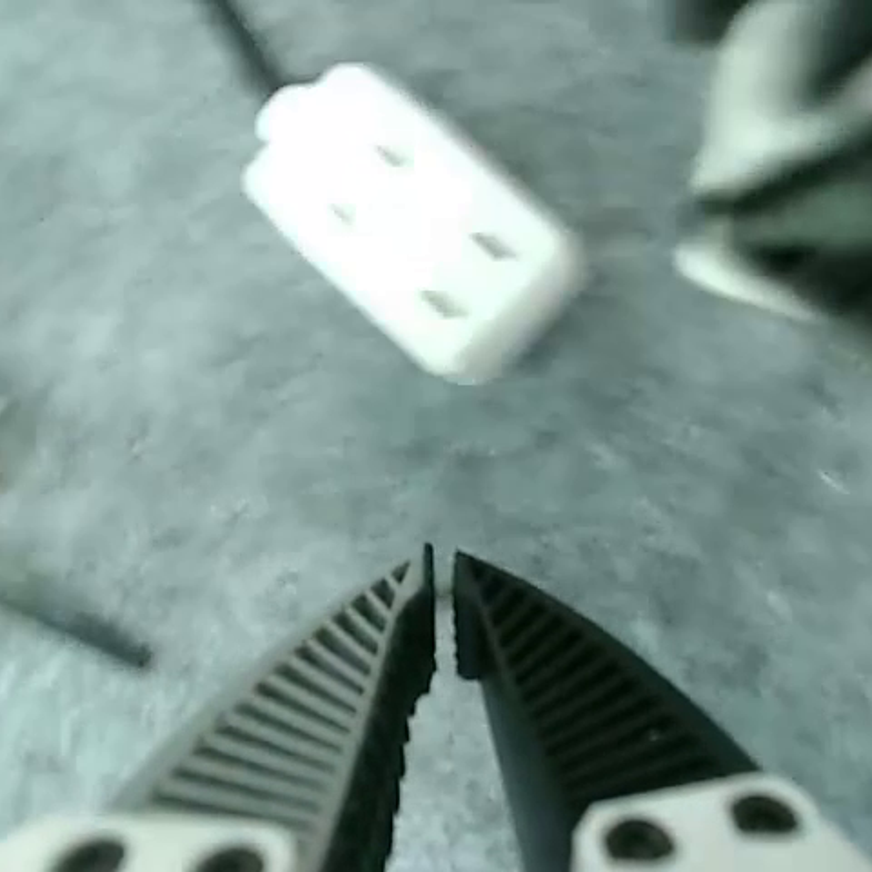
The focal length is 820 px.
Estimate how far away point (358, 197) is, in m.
0.119
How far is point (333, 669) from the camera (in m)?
0.096
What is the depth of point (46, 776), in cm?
15.0
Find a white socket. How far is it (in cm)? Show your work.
Pixel: (413, 218)
Opposite edges: (272, 95), (536, 336)
Size in the image = √((536 - 272)² + (336 - 95)²) = 357 px
True size ≈ 5.1 cm
Distance = focal length × true size / size in the image = 820 × 5.1 / 357 = 11.7 cm
